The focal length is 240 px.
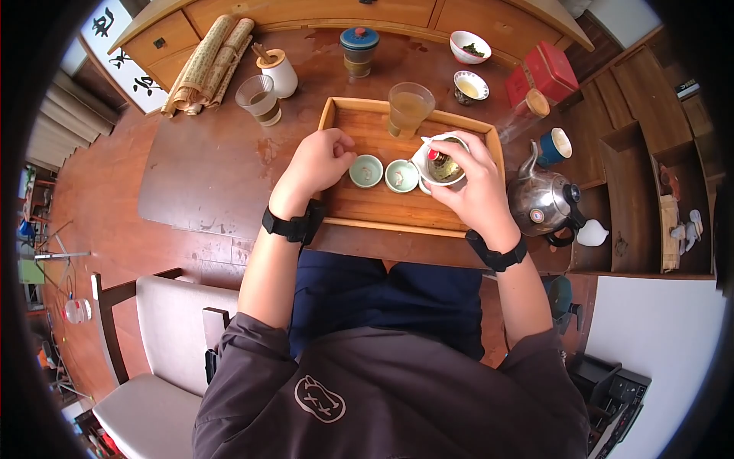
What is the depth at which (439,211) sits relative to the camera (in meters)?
0.440

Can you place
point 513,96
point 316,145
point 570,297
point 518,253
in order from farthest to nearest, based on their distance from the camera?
point 570,297 → point 513,96 → point 316,145 → point 518,253

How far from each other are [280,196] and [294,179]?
2.8 cm

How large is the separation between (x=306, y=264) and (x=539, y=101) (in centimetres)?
61.5

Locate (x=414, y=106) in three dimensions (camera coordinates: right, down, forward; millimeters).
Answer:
(65, -214, 340)

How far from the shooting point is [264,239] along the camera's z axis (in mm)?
292

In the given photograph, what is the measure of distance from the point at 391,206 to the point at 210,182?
383 mm

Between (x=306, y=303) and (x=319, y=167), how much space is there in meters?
0.295

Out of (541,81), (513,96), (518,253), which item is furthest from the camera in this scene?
(513,96)

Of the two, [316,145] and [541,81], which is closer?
[316,145]

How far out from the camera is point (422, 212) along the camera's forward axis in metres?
0.432

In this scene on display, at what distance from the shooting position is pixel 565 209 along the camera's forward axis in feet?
1.094

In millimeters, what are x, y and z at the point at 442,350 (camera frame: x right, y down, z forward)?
(111, 185, 340)

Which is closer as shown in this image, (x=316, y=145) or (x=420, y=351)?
(x=316, y=145)

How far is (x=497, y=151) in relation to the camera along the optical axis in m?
0.410

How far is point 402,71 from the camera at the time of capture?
45.4 cm

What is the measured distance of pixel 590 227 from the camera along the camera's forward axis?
3.954 ft

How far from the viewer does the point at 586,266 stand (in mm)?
1276

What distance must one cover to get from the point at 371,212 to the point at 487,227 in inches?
8.04

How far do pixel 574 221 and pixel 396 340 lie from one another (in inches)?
15.76

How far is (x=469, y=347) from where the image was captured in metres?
0.477

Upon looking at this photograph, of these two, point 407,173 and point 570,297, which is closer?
point 407,173

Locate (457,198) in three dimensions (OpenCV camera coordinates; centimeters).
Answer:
(11.1, -5.1, 29.8)
